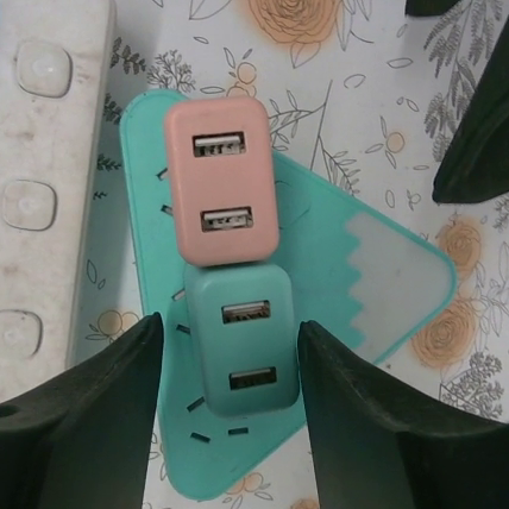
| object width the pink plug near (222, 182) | 2.5 cm. |
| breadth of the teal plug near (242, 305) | 2.6 cm. |
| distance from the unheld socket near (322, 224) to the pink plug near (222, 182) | 6.1 cm. |
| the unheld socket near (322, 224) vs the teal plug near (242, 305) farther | The unheld socket. |
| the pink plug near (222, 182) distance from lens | 11.2 cm. |
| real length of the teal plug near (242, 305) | 4.0 cm. |
